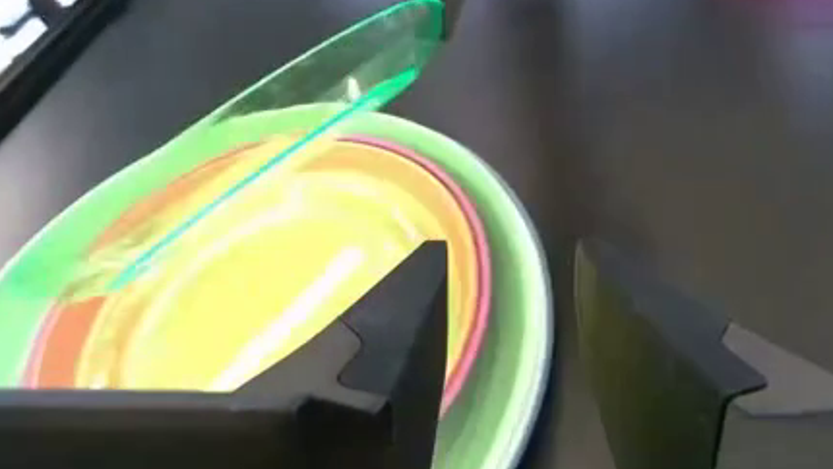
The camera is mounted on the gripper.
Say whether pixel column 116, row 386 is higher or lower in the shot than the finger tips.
Lower
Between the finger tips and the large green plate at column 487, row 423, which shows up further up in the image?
The finger tips
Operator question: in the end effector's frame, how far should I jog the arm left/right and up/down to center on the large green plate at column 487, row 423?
0.2 centimetres right, 10.3 centimetres down
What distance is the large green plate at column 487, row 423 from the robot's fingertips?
Approximately 12.6 centimetres
